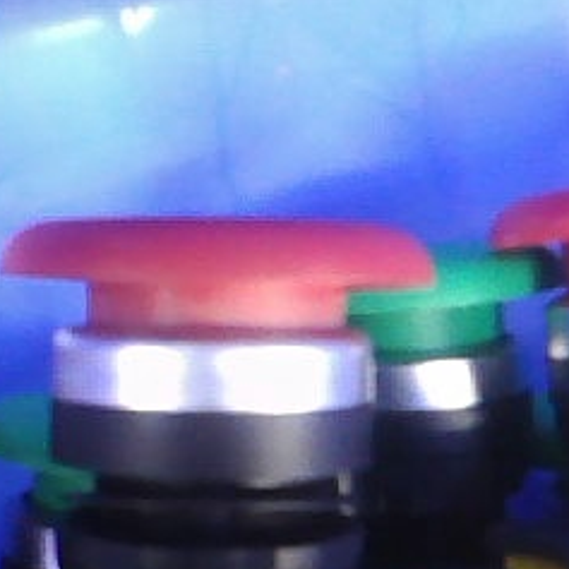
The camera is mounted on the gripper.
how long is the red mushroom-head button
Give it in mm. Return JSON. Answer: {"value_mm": 37}
